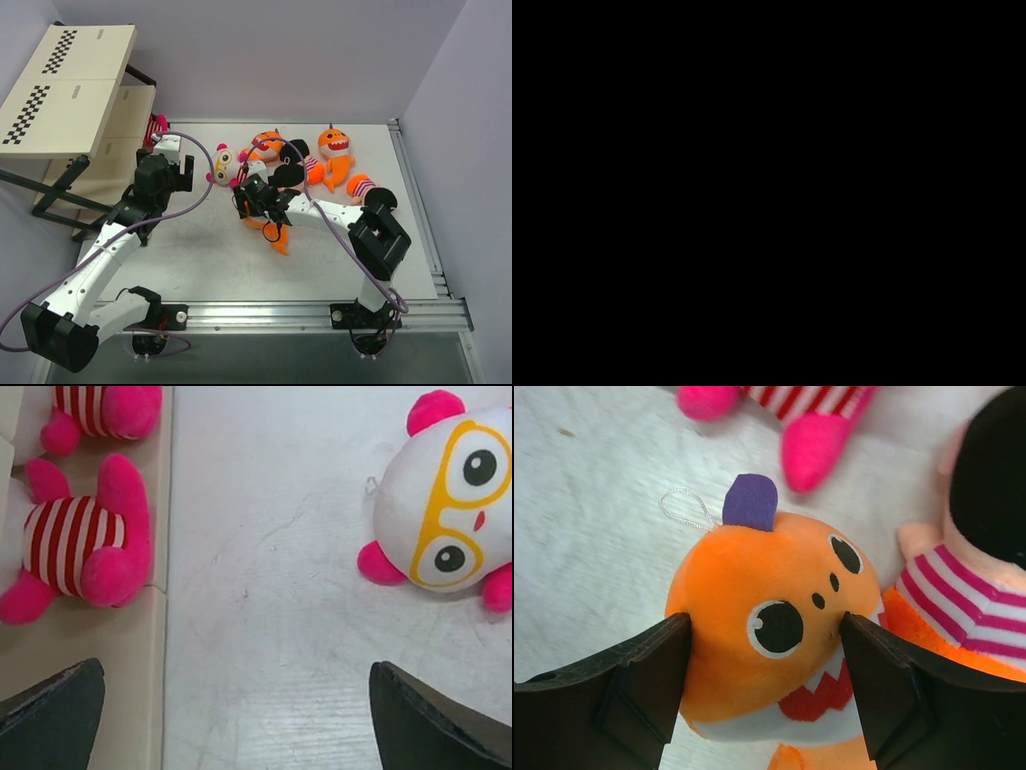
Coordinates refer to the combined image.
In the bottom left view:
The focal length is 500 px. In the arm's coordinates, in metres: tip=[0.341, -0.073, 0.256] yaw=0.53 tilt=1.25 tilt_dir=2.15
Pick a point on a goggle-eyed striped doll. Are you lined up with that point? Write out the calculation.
Goggle-eyed striped doll: at (471, 506)
Going straight down, the gripper lands at: (300, 748)
Offset right in the image ≈ 0.119 m
Offset up in the image ≈ 0.139 m
Image right, in the arm's axes = (cos(yaw), sin(yaw)) = (cos(0.53), sin(0.53)) = (0.863, 0.506)
Image up, in the arm's axes = (-sin(yaw), cos(yaw)) = (-0.506, 0.863)
Move = offset right * image right + offset up * image up = 0.119 * (0.863, 0.506) + 0.139 * (-0.506, 0.863) = (0.032, 0.180) m
New position = tip + move = (0.341, -0.073) + (0.032, 0.180) = (0.373, 0.107) m
Distance to move = sqrt(0.032^2 + 0.180^2) = 0.183 m
Lined up (within 0.02 m)? 0.183 >= 0.02, so no
